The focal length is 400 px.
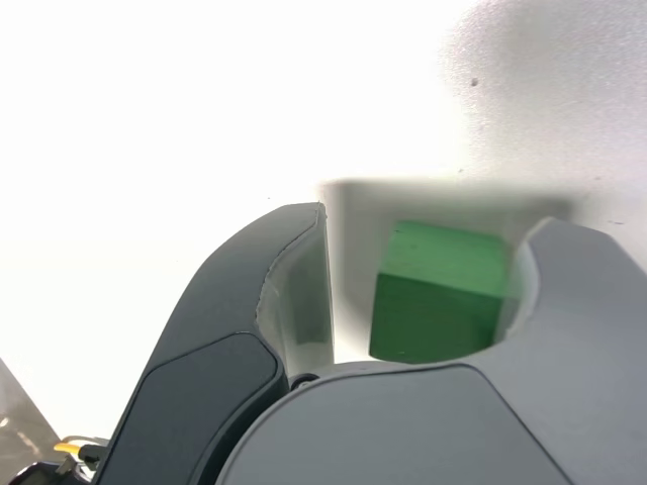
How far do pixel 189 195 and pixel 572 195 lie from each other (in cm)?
15.9

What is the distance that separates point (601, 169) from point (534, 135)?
0.02 m

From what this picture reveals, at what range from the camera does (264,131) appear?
160 millimetres

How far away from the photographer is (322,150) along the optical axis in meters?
0.15

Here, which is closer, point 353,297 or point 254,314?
point 254,314

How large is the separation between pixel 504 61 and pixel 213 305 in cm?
11.1

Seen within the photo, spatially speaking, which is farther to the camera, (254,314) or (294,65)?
(294,65)

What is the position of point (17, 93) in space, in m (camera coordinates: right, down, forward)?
(-0.152, -0.075, 0.196)

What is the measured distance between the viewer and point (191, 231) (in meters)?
0.20

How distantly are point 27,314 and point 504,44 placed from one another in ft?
1.18

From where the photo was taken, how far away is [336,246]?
0.573 feet

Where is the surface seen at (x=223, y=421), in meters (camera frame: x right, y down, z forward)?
(-0.015, 0.028, 0.061)

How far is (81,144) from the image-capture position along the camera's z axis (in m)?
0.20

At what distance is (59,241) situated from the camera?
246mm

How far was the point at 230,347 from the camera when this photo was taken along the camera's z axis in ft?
0.24

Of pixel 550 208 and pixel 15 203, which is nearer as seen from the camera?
pixel 550 208

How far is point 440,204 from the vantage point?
14.9cm
